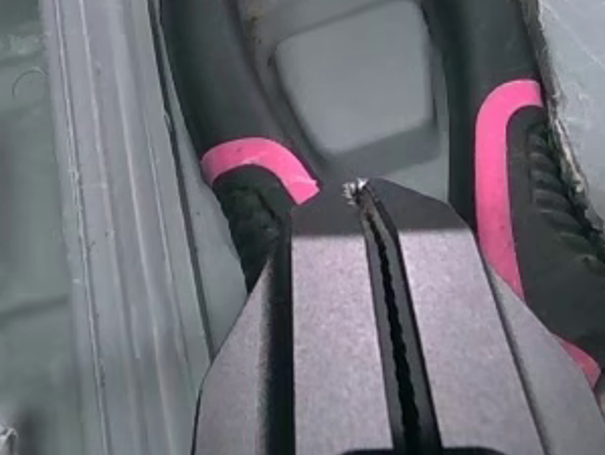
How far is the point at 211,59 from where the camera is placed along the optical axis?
121mm

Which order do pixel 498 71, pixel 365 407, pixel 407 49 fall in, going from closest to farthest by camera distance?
pixel 365 407
pixel 498 71
pixel 407 49

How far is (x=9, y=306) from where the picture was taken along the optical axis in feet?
0.434

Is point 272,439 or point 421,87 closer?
point 272,439

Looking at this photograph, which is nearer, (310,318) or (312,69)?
(310,318)

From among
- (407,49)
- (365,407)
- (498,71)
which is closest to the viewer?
(365,407)

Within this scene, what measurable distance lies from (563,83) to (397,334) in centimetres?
6.4

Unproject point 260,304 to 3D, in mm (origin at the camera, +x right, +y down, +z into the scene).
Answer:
(-4, 7, 73)

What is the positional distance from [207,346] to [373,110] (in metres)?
0.049

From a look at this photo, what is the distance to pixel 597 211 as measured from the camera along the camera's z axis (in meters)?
0.112

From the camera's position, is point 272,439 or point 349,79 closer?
point 272,439

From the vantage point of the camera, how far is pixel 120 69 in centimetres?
13.0

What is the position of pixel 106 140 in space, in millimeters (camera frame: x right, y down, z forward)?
(-31, -14, 124)

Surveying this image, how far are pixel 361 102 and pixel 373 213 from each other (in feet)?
0.164

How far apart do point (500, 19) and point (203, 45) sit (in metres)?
0.046

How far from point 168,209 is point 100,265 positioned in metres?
0.013

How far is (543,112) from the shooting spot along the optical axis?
114 mm

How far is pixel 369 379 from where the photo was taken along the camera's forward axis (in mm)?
65

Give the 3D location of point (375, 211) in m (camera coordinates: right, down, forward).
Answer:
(0.008, -0.002, 0.089)

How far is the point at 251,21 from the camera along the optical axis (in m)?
0.147

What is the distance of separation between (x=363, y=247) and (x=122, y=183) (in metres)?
0.056

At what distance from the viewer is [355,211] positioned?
0.085 metres

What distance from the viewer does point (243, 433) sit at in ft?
0.209
